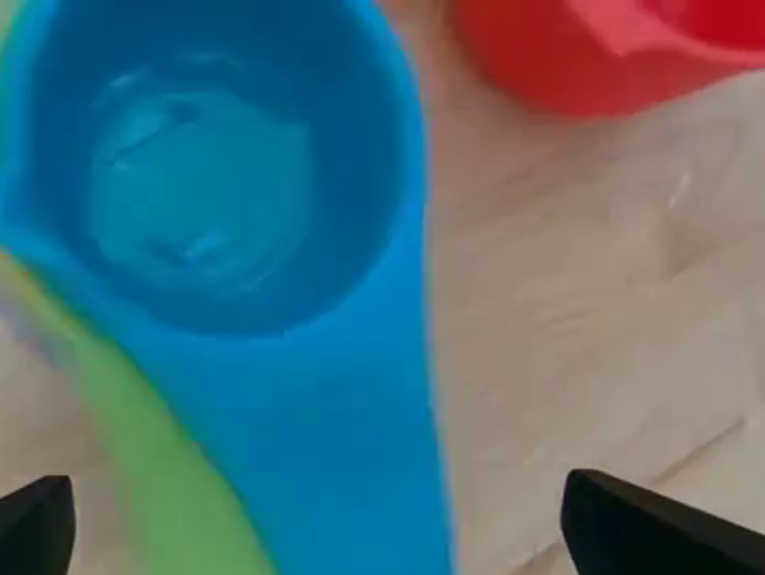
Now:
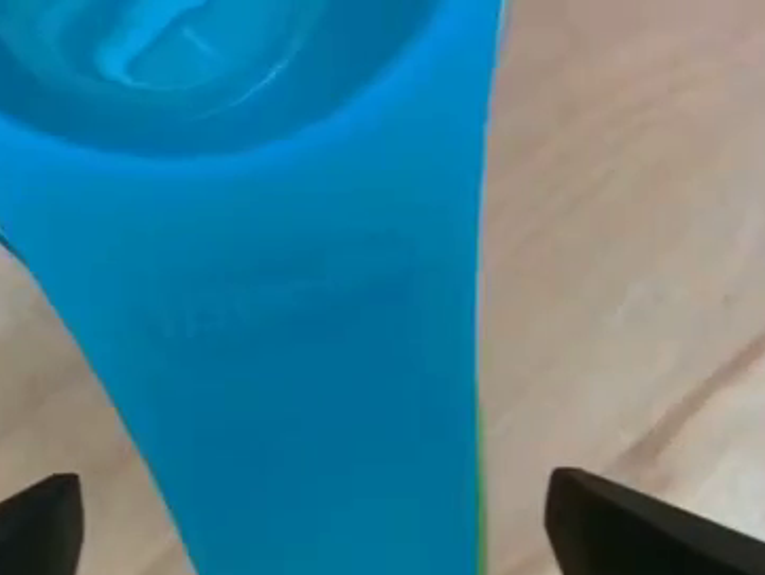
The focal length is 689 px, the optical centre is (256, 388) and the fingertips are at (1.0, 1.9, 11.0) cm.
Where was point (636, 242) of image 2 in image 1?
[544, 415]
